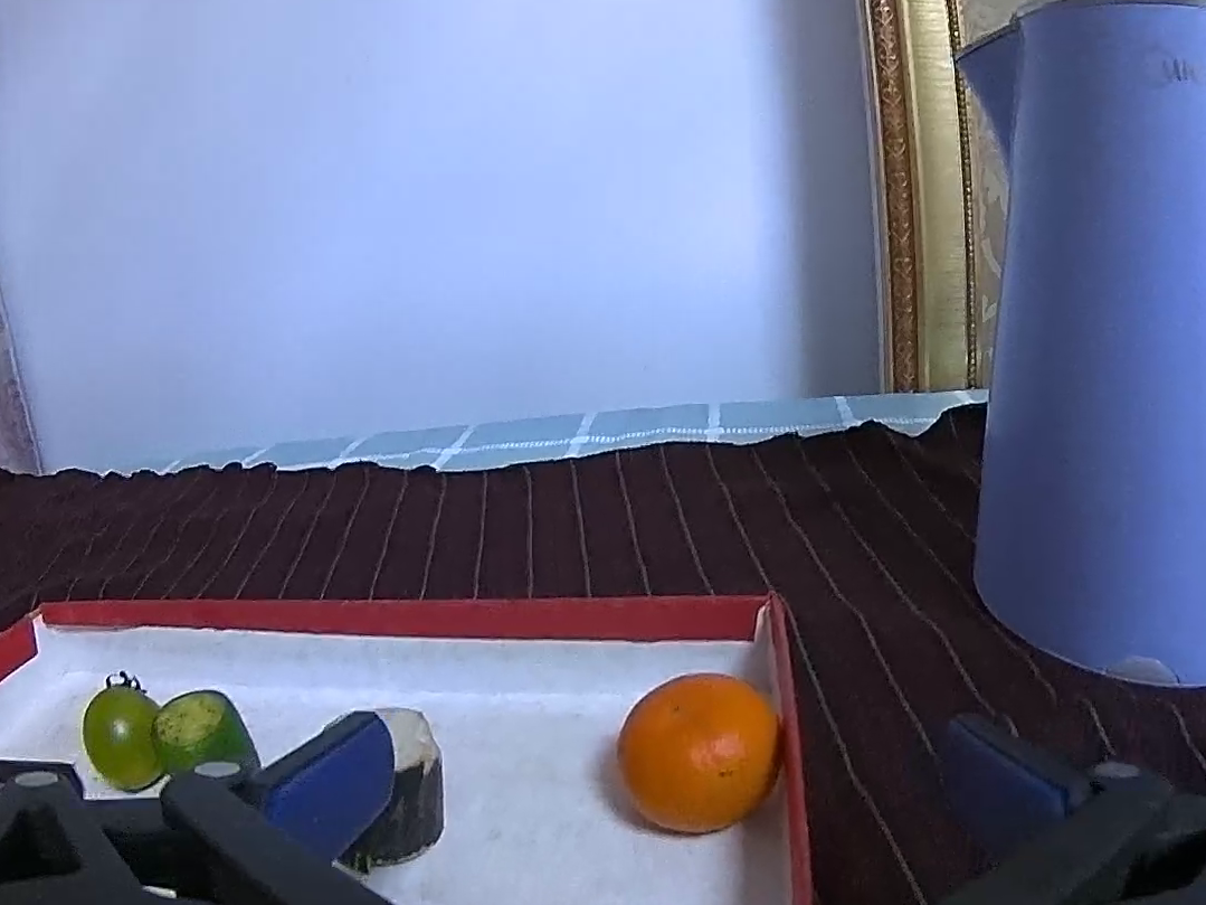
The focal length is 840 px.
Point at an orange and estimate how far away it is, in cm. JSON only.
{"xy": [698, 743], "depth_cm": 19.6}
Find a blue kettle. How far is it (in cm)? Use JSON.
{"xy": [1176, 460], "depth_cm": 22.2}
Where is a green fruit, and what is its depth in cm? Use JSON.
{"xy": [121, 717], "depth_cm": 22.3}
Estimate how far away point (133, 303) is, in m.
0.884
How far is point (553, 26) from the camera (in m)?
0.690
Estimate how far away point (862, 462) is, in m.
0.443
